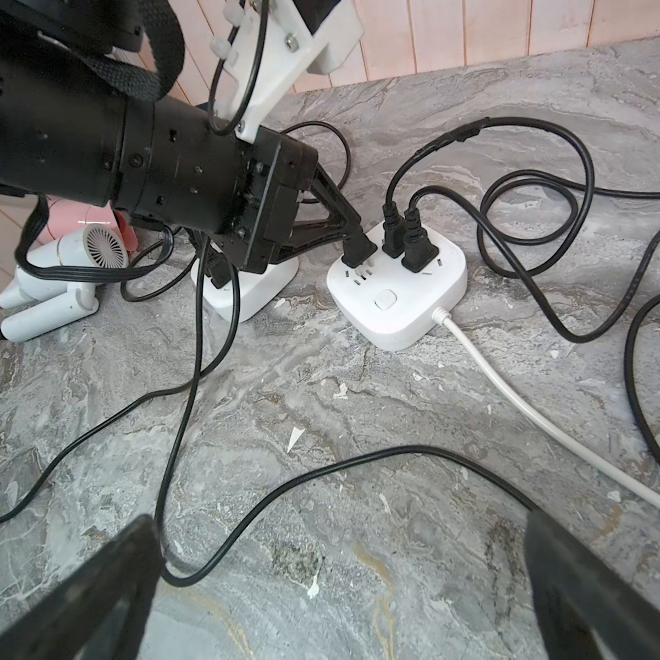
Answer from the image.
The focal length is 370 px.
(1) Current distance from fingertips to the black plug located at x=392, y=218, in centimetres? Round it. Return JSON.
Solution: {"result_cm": 24}
